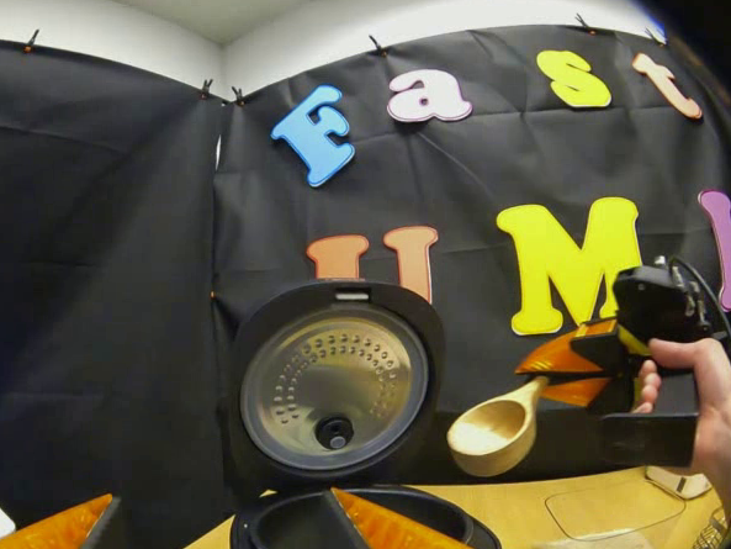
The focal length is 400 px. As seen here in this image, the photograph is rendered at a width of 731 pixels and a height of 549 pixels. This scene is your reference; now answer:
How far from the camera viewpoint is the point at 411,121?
0.972m

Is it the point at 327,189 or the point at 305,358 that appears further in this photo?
the point at 327,189

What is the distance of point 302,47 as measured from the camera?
60.35 inches

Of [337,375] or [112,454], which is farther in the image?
[112,454]

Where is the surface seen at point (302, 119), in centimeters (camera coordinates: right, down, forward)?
(-15.0, -53.7, 111.2)

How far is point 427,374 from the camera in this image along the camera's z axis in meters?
0.406

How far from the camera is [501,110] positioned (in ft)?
2.857

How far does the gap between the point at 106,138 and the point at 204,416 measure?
88.2 centimetres

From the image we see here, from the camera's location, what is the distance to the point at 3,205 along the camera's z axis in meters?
0.552

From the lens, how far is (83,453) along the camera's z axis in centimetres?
60.1

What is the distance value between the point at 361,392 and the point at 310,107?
3.346 ft

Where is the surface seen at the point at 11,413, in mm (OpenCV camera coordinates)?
(-685, 303, 496)

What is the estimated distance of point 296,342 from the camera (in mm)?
349

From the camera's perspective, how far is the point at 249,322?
32.1 cm

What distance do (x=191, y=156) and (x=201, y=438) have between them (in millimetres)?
927

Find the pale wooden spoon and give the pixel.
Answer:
(492, 431)

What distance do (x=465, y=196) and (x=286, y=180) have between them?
1.662ft

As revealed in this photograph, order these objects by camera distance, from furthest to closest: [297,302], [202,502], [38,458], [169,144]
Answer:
[169,144]
[202,502]
[38,458]
[297,302]
